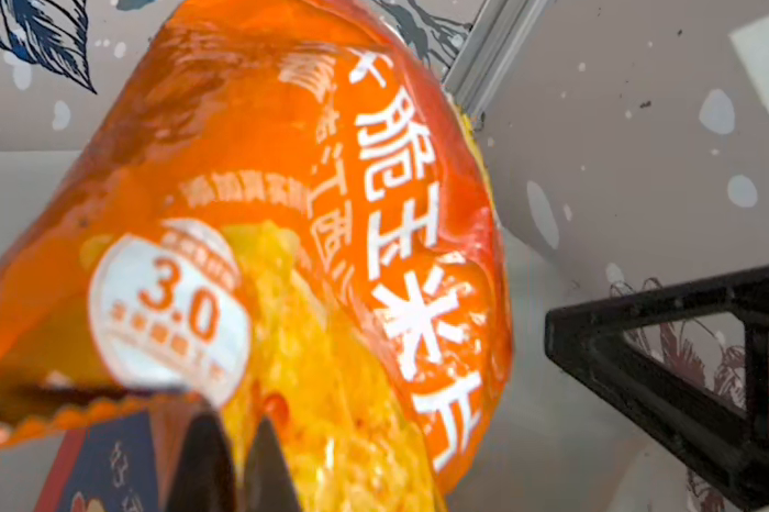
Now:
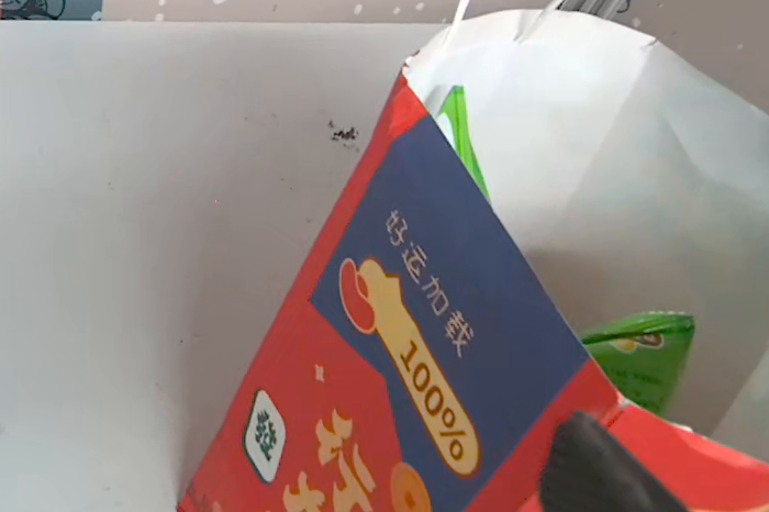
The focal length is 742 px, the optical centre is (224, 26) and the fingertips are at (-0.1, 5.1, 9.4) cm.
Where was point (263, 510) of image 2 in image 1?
out of view
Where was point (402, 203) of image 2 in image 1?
[125, 434]
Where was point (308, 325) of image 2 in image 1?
out of view
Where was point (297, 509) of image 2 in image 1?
out of view
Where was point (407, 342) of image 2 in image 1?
out of view
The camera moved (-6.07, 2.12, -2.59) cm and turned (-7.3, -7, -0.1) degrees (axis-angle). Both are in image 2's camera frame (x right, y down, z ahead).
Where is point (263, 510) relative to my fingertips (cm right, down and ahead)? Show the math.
Same point in image 1: out of view, so can't triangulate
Depth by eye ~ 31.7 cm
Right of the camera ~ 1.7 cm
Down from the camera ~ 19.4 cm
Offset = (right, down, depth) - fingertips = (1.7, 19.4, 31.7) - (-0.1, 5.1, 9.4) = (1.8, 14.3, 22.3) cm
If I closed now, would that point be between the fingertips? no
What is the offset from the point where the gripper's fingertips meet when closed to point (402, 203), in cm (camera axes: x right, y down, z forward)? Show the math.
Same point in image 1: (125, 434)
Lens distortion: small
Corrected for the turn = (125, 434) rotated by (7.3, 7, 0.1) degrees = (219, 315)
Disparity in x = 219 - 402 = -183 px
Pixels from centre = 219 - 224 = -5 px
Depth = (focal length * move right - pixels from centre * move ahead) / disparity = (742 * (-6.07) - (-5) * (-2.59)) / (-183) = (-4503.94 - 12.95) / (-183) = -4516.89 / (-183) = 24.7 cm
Right of the camera ~ 5.9 cm
Down from the camera ~ 5.5 cm
Offset = (right, down, depth) - fingertips = (5.9, 5.5, 24.7) - (-0.1, 5.1, 9.4) = (6.0, 0.4, 15.3) cm
If I closed now, would that point be between the fingertips? no
